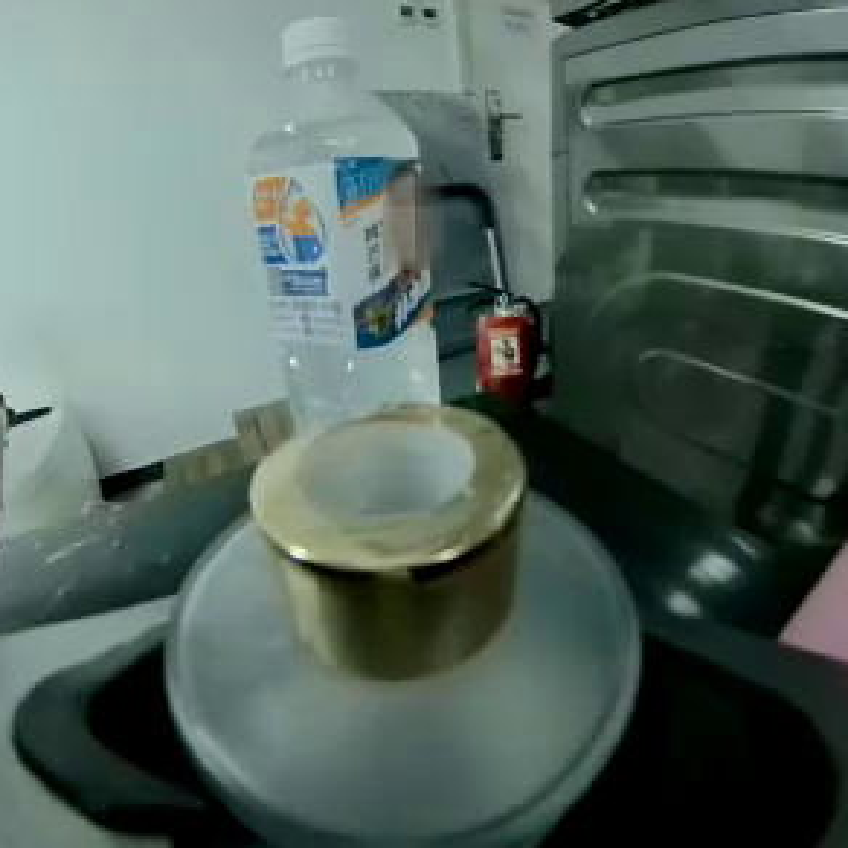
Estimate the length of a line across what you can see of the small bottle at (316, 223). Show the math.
True size ≈ 6.7 cm
Opposite edges: (256, 230), (418, 213)
Apparent size = √((418 − 256)² + (230 − 213)²) = 163 px
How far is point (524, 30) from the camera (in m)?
1.869
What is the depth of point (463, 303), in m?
1.891
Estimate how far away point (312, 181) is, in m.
0.149
